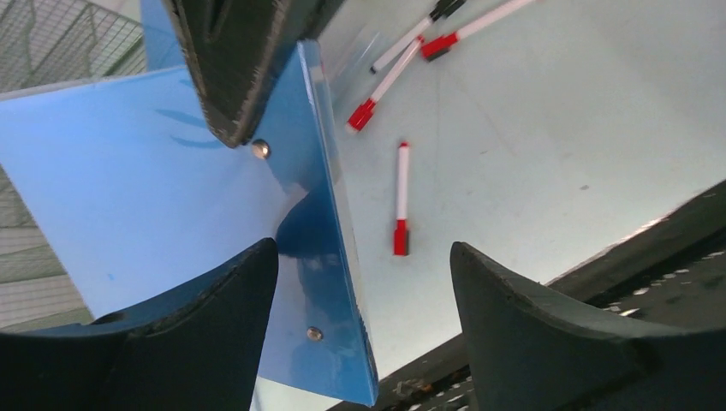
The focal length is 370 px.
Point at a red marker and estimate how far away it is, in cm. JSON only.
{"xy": [401, 190], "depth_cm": 34.2}
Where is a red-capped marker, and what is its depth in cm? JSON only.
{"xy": [359, 119], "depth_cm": 36.1}
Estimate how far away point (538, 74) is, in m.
0.291
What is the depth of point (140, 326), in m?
0.069
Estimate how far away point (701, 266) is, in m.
0.239
